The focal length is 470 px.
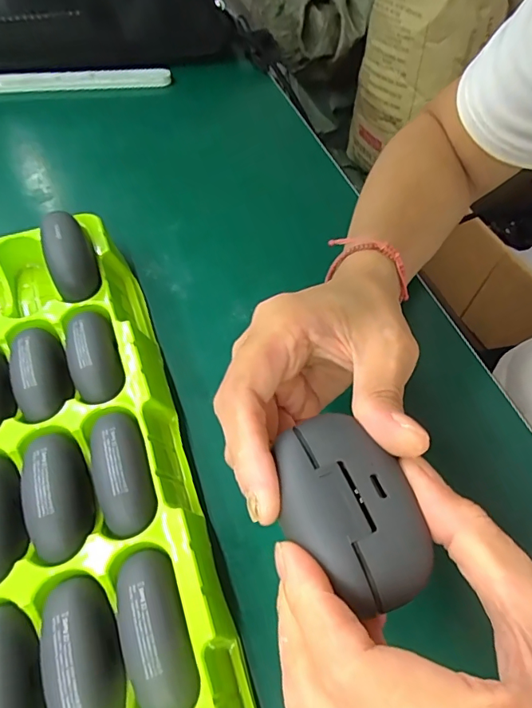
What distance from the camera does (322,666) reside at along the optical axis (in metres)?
0.11

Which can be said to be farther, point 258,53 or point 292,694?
point 258,53

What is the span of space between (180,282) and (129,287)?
35 mm

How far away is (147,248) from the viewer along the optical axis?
36.2 cm

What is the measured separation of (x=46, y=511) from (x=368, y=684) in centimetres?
16.0

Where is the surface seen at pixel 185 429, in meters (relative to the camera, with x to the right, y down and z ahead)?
(-0.046, 0.045, 0.269)

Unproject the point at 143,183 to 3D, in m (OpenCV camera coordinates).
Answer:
(-0.099, -0.134, 0.414)

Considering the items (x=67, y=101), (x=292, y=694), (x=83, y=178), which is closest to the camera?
(x=292, y=694)

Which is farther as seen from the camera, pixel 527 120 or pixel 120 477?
pixel 527 120

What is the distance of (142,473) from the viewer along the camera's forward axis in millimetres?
218

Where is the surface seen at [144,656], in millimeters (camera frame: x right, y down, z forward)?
(-46, 116, 169)

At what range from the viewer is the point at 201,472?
0.25m

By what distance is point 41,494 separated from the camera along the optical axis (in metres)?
0.21

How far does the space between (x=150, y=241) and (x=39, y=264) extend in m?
0.08

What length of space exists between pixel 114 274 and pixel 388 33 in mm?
1072

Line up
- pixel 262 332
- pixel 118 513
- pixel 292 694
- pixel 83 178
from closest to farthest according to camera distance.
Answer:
pixel 292 694
pixel 262 332
pixel 118 513
pixel 83 178

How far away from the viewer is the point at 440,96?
0.36 meters

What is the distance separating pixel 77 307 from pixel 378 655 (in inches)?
9.93

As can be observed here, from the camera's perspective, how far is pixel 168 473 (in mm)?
233

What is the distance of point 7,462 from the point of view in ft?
0.78

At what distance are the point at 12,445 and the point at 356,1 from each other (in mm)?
1366

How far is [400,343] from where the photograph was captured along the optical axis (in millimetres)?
186
